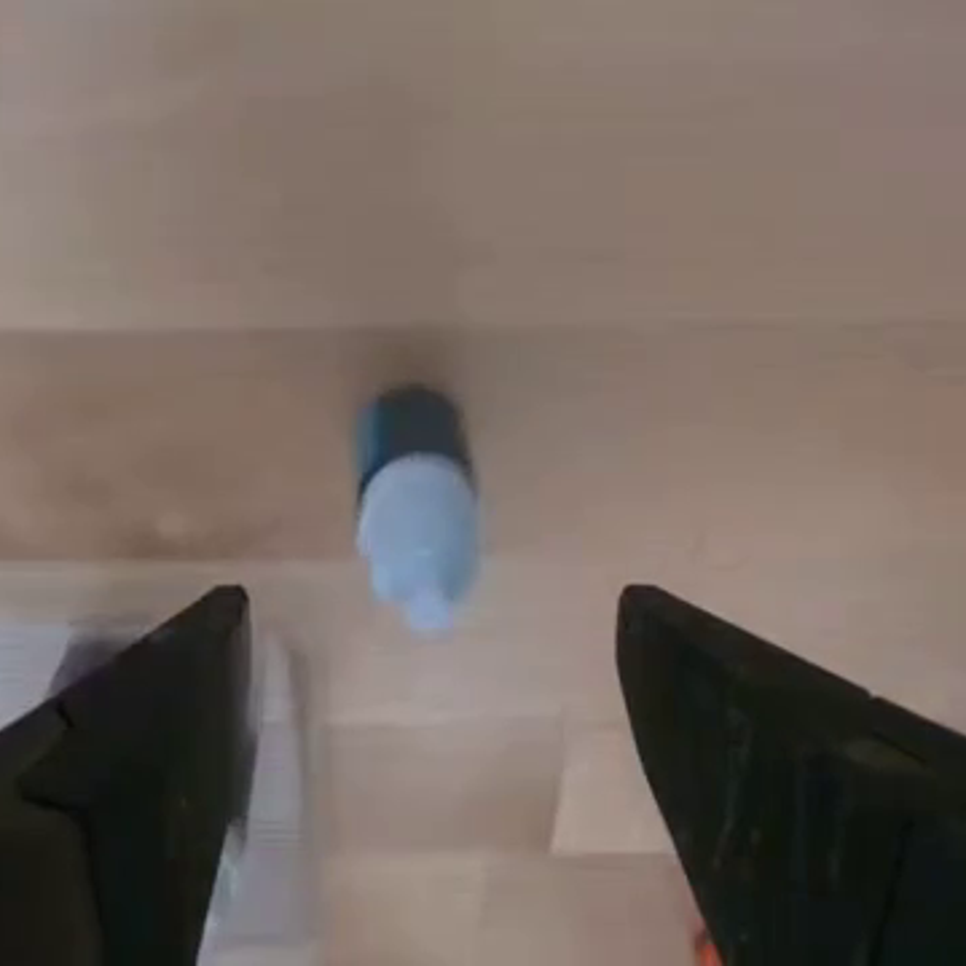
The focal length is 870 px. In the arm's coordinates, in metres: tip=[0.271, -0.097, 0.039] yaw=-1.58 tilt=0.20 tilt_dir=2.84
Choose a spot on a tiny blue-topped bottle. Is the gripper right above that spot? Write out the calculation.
Tiny blue-topped bottle: at (411, 505)
Where the gripper would land: (448, 550)
Offset right in the picture ≈ -0.005 m
Offset up in the picture ≈ 0.003 m
Picture right, in the arm's axes = (cos(yaw), sin(yaw)) = (cos(-1.58), sin(-1.58)) = (-0.009, -1.000)
Picture up, in the arm's axes = (-sin(yaw), cos(yaw)) = (1.000, -0.009)
Move = offset right × picture right + offset up × picture up = -0.005 × (-0.009, -1.000) + 0.003 × (1.000, -0.009) = (0.003, 0.005) m
Goal = tip + move = (0.271, -0.097) + (0.003, 0.005) = (0.274, -0.092) m
Distance to move = √(0.003² + 0.005²) = 0.006 m
Lined up (within 0.02 m)? 0.006 < 0.02, so yes
